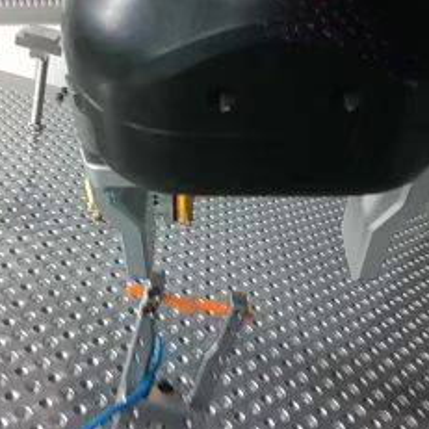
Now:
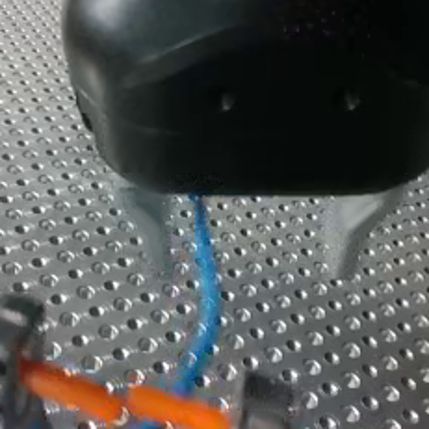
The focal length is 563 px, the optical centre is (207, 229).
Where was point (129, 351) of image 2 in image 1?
[102, 340]
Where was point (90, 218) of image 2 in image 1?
[55, 253]
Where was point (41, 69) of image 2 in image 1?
out of view
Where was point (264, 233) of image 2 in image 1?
[184, 258]
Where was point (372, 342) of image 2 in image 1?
[264, 326]
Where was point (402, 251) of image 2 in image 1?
[280, 267]
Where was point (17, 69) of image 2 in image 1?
out of view
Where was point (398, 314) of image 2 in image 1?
[280, 308]
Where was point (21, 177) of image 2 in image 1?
out of view
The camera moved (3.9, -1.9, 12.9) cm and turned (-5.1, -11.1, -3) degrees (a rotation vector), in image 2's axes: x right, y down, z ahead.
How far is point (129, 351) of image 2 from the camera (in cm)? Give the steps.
Match in image 1: (102, 340)
Lens distortion: small
With the camera's turn undone = (102, 340) rotated by (5.1, 11.1, 3) degrees = (209, 284)
Shift in x = 209 - 129 = 80 px
Pixels from centre = 209 - 207 = 2 px
Depth = (focal length * move right - pixels from centre * move ahead) / shift = (563 * 3.9 - 2 * 12.9) / 80 = (2195.7 - 25.8) / 80 = 2169.9 / 80 = 27.1 cm
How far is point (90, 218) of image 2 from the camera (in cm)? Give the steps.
Match in image 1: (55, 253)
Lens distortion: small
With the camera's turn undone = (55, 253) rotated by (5.1, 11.1, 3) degrees = (168, 198)
Shift in x = 168 - 90 = 78 px
Pixels from centre = 168 - 207 = -39 px
Depth = (focal length * move right - pixels from centre * move ahead) / shift = (563 * 3.9 - (-39) * 12.9) / 78 = (2195.7 - (-503.1)) / 78 = 2698.8 / 78 = 34.6 cm
